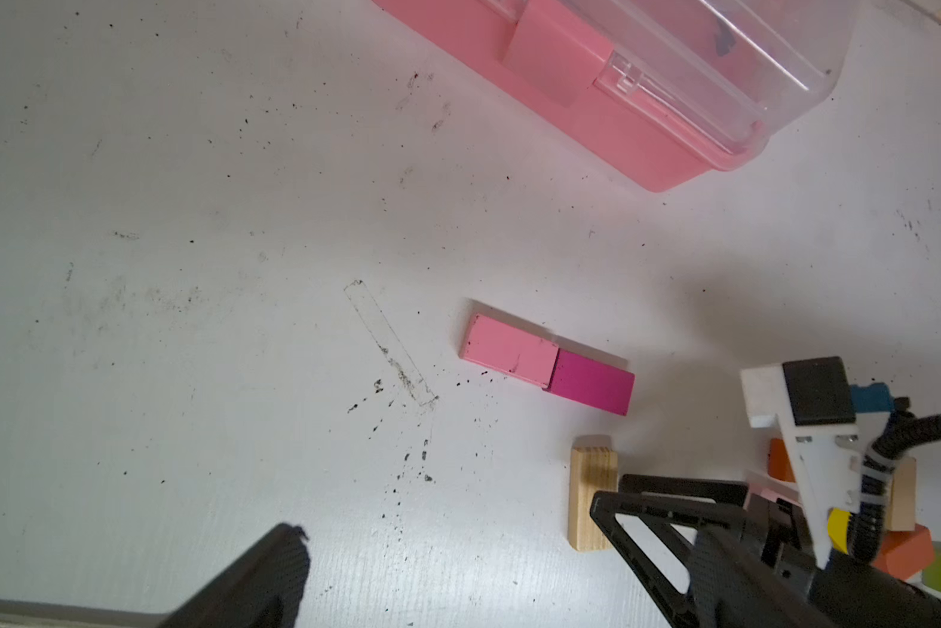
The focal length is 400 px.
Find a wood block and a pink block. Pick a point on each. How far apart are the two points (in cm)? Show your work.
Wood block: at (592, 461), depth ≈ 26.8 cm
Pink block: at (505, 348), depth ≈ 25.3 cm
Offset in the image plane ≈ 9.2 cm
Depth offset = 26.8 - 25.3 = 1.5 cm
Distance = √(offset in the image plane² + depth offset²) = √(9.2² + 1.5²) = 9.3 cm
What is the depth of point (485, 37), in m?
0.235
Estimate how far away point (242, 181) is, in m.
0.230
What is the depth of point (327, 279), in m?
0.240
